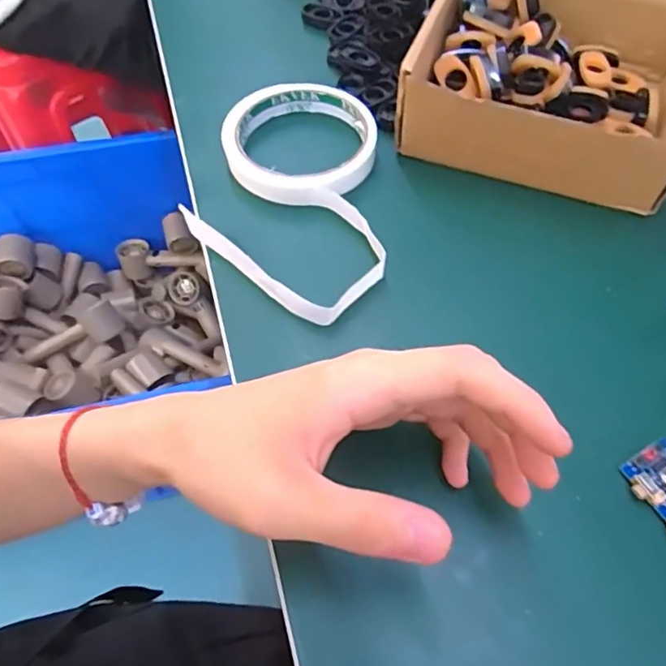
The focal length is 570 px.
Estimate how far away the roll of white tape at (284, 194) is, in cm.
32.8
